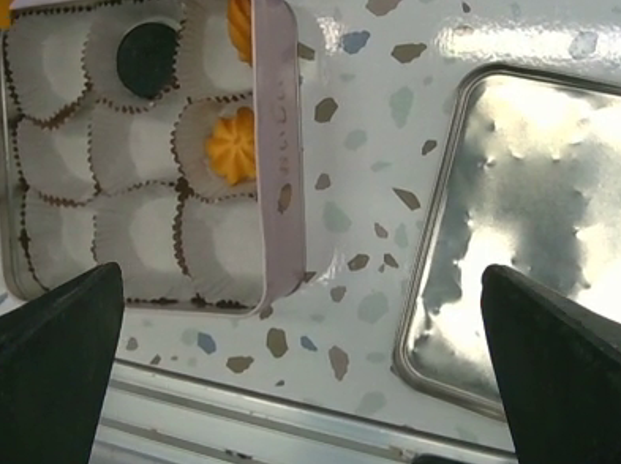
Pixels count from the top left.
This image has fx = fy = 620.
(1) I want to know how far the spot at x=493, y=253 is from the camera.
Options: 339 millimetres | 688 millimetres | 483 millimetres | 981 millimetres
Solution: 339 millimetres
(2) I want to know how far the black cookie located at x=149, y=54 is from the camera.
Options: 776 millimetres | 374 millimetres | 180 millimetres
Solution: 374 millimetres
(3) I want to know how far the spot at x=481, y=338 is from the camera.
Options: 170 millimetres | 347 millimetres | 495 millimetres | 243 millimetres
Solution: 347 millimetres
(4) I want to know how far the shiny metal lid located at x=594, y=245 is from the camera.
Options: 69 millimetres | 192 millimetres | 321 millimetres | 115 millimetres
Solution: 321 millimetres
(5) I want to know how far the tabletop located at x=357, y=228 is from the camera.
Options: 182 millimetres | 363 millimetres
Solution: 363 millimetres
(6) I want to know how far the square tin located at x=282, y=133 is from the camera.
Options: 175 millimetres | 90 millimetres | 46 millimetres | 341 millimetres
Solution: 341 millimetres
